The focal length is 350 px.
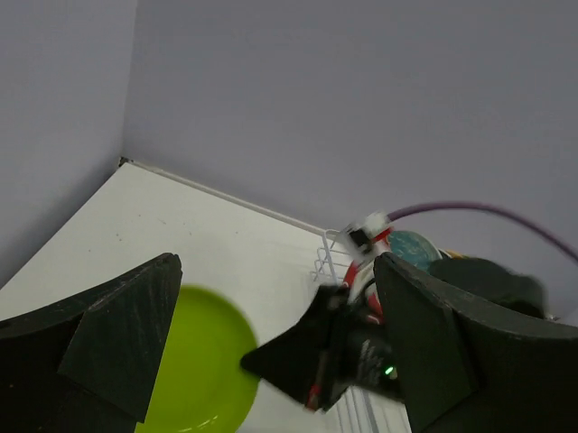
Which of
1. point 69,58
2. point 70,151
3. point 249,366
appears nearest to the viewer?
point 249,366

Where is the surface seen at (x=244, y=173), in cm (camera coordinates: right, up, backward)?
(-10.0, 10.2, -75.0)

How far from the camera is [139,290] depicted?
11.2 centimetres

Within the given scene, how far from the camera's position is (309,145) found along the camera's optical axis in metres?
0.702

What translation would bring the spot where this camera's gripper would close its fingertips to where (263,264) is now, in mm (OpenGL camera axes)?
(-46, -63, -500)

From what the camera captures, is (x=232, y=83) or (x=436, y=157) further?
(x=436, y=157)

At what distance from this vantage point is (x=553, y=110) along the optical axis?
0.628 metres

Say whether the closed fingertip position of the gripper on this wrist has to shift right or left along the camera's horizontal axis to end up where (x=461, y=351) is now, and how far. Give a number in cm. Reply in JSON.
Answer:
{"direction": "right", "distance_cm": 4.3}

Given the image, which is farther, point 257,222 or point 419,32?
point 257,222

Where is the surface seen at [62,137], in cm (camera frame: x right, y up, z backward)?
(-32.7, 12.0, -50.0)

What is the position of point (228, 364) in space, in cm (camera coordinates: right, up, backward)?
(-6.3, -14.2, -34.8)

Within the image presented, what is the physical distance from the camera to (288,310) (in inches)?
23.28

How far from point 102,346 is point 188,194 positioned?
0.647 metres

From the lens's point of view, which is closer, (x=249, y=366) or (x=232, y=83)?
(x=249, y=366)

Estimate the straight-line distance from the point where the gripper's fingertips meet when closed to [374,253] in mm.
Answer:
160

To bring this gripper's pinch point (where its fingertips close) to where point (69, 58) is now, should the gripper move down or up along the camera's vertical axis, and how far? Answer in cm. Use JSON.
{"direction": "up", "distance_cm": 22.6}

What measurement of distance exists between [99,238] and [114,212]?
66 mm

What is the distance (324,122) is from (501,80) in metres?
0.313

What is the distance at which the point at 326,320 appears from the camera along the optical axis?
284 mm

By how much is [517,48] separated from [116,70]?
66.4cm

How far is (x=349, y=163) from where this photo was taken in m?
0.720

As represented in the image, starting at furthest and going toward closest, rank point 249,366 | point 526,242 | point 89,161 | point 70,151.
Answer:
point 526,242, point 89,161, point 70,151, point 249,366

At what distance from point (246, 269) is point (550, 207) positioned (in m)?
0.656

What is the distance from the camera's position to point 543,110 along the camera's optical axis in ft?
2.065

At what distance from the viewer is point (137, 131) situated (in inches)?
27.83

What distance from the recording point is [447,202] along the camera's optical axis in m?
0.758

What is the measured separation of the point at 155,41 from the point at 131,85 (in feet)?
0.324
